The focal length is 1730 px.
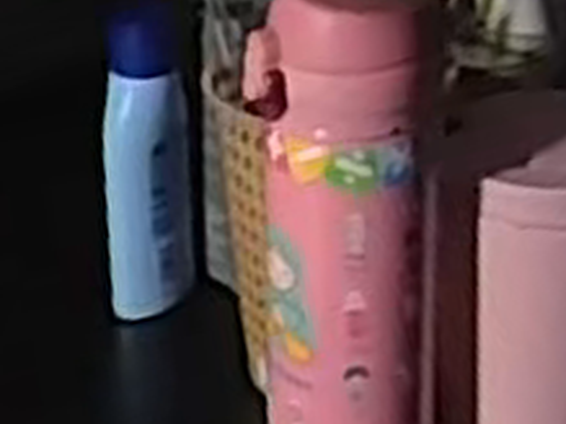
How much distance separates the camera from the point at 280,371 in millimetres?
646

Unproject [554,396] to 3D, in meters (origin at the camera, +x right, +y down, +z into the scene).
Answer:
(0.100, 0.068, 0.668)

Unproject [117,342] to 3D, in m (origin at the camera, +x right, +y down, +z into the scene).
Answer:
(-0.079, 0.062, 0.827)

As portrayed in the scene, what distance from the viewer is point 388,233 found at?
60.4cm

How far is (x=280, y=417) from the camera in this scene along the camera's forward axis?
25.97 inches

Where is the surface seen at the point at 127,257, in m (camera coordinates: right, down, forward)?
(-0.072, 0.021, 0.806)

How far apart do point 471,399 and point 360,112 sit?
14.6 cm

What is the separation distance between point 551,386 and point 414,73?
15.1 cm

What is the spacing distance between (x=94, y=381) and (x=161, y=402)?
3.6 centimetres

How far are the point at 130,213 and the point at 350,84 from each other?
0.767 feet

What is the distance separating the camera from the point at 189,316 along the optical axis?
2.763ft

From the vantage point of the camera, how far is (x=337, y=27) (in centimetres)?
57.9

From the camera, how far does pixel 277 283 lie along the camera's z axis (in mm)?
629

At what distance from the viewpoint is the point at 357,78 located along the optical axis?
1.917 ft

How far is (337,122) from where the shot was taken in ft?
1.939

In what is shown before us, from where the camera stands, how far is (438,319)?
66.5 cm
